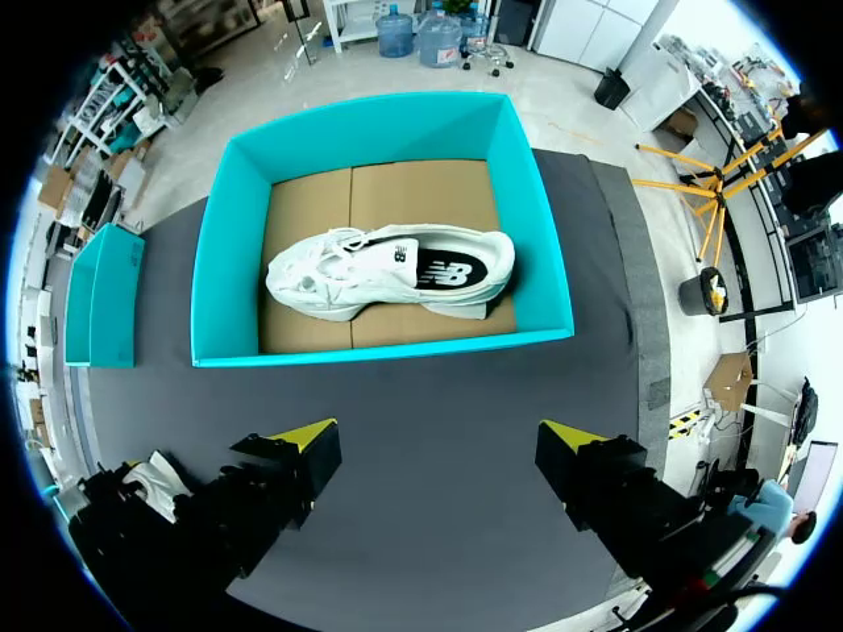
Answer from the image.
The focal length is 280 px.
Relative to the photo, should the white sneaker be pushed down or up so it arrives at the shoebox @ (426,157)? Up
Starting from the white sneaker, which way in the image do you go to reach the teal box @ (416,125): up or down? Up
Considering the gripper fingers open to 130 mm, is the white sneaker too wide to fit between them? No
